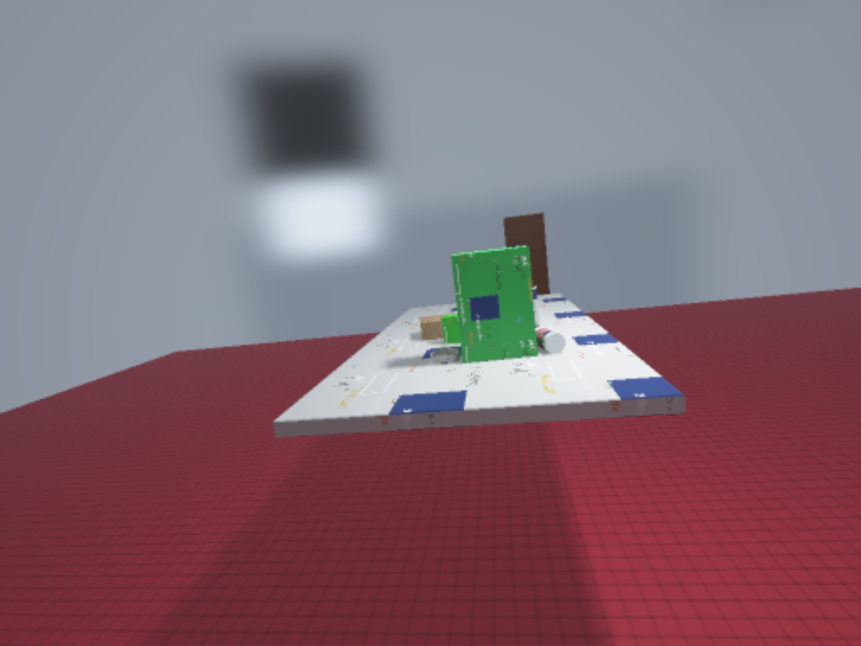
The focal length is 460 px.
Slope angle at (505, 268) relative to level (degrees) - 90 deg
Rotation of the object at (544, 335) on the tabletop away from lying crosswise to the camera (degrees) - 81 deg
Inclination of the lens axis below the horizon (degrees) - 9 deg
